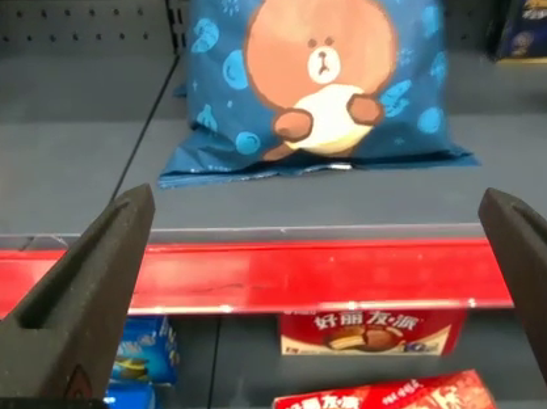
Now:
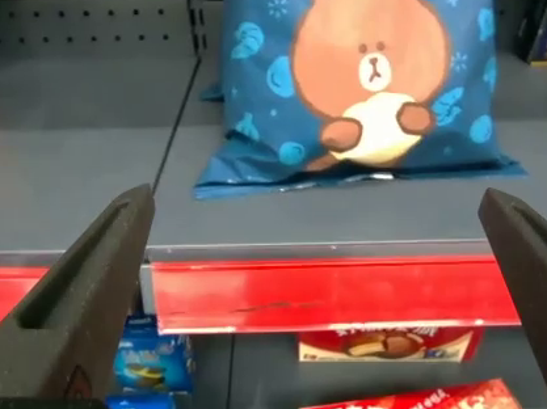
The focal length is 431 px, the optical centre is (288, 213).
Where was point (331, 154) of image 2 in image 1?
[285, 143]
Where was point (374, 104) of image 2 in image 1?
[324, 95]
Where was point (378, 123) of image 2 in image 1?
[328, 114]
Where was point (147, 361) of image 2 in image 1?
[130, 352]
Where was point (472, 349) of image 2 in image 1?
[452, 342]
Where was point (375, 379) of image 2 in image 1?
[355, 371]
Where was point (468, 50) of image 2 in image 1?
[414, 45]
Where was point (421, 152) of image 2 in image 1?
[373, 142]
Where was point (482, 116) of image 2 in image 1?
[430, 108]
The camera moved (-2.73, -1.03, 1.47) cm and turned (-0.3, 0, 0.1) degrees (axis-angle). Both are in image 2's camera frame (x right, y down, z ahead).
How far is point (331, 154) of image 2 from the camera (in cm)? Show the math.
Match in image 1: (285, 143)
Lens distortion: small
Without the rotation = (285, 143) rotated by (0.3, 0, -0.1) degrees = (285, 141)
Disparity in x = 285 − 331 = -46 px
Pixels from centre = 285 − 288 = -3 px
Depth = (focal length × move right − pixels from centre × move ahead) ÷ disparity = (431 × (-2.73) − (-3) × 1.47) ÷ (-46) = (-1176.63 − (-4.41)) ÷ (-46) = -1172.22 ÷ (-46) = 25.5 cm
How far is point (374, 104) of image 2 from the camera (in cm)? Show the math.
Match in image 1: (324, 95)
Lens distortion: small
Without the rotation = (324, 95) rotated by (0.3, 0, -0.1) degrees = (324, 93)
Disparity in x = 324 − 374 = -50 px
Pixels from centre = 324 − 288 = 36 px
Depth = (focal length × move right − pixels from centre × move ahead) ÷ disparity = (431 × (-2.73) − 36 × 1.47) ÷ (-50) = (-1176.63 − 52.92) ÷ (-50) = -1229.55 ÷ (-50) = 24.6 cm
